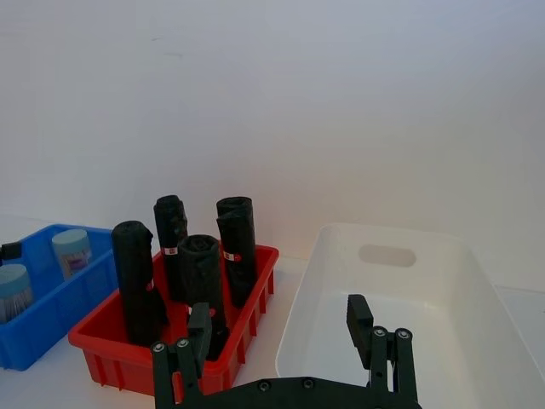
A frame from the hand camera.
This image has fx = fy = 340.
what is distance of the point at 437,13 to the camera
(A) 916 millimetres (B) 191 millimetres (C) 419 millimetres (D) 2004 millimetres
(C)
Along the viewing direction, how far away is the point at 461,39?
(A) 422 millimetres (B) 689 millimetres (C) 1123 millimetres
(A)
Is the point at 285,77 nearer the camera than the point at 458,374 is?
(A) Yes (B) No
(B)
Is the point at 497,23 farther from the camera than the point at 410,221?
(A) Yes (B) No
(B)
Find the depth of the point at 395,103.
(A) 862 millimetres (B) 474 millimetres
(B)
